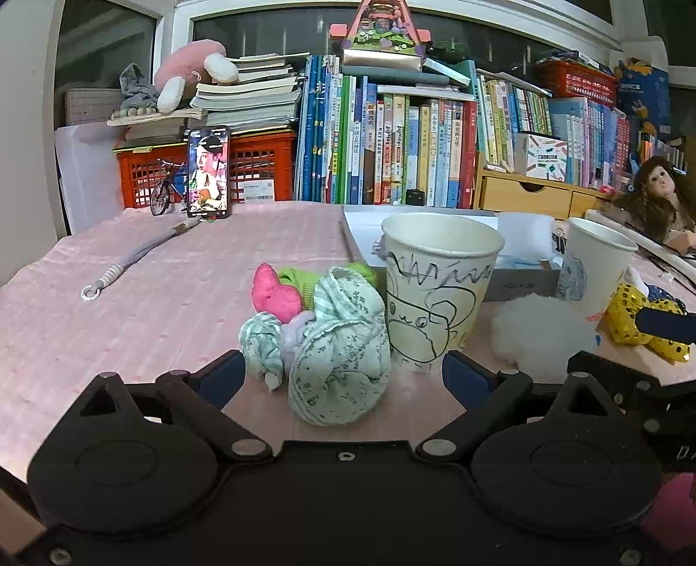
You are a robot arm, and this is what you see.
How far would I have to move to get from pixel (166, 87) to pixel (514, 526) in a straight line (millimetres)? Around 657 mm, point to point.
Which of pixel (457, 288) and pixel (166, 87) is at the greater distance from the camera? Pixel (166, 87) is further away.
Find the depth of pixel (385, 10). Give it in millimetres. Maybe 532 mm.
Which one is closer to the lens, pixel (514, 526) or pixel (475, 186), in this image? The nearer one is pixel (514, 526).
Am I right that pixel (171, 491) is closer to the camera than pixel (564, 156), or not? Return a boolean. true
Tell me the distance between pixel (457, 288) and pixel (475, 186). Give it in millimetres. ~519 mm
